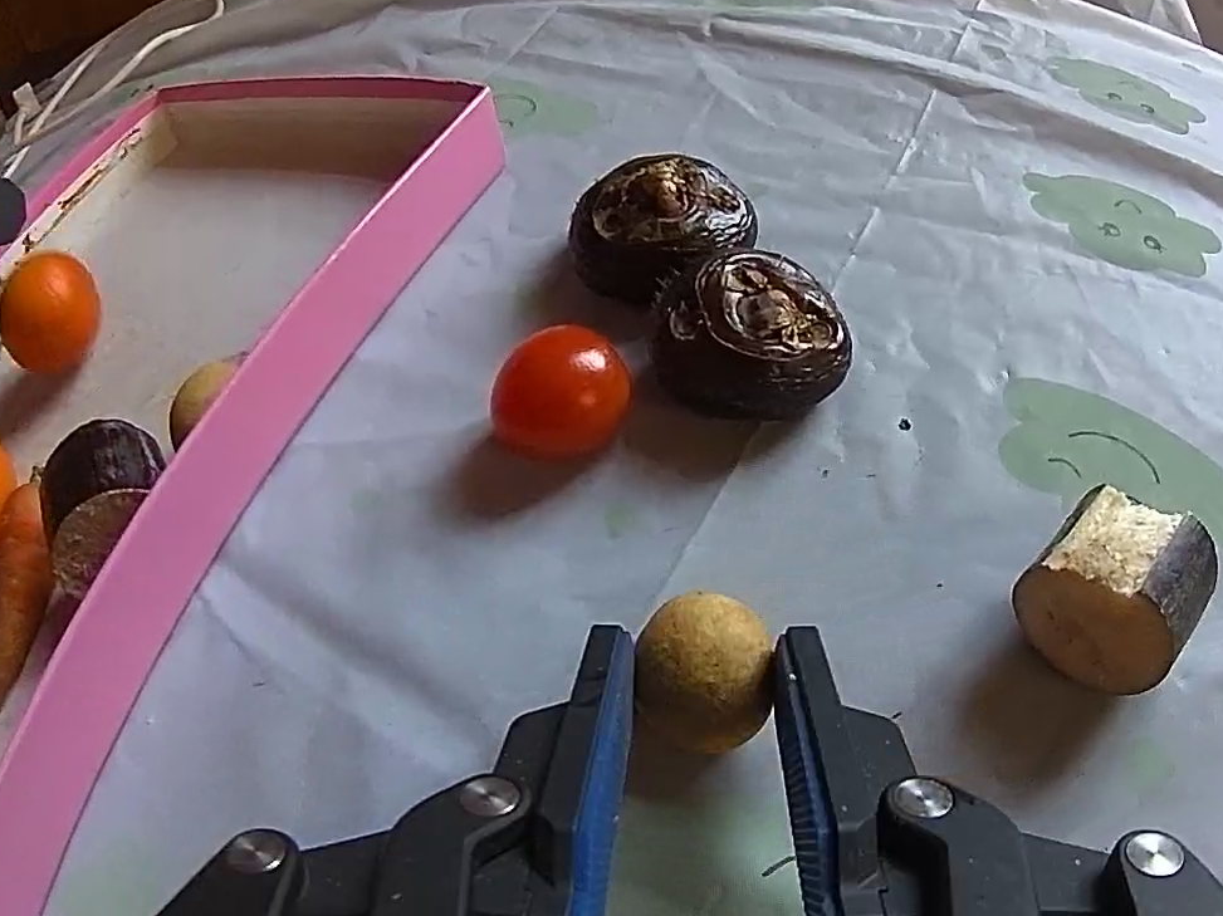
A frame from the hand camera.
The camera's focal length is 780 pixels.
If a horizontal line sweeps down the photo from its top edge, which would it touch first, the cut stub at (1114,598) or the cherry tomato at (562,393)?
the cherry tomato
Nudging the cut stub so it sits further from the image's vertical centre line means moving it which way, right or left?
right
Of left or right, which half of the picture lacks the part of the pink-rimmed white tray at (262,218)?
right
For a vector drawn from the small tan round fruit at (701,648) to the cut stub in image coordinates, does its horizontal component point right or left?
right
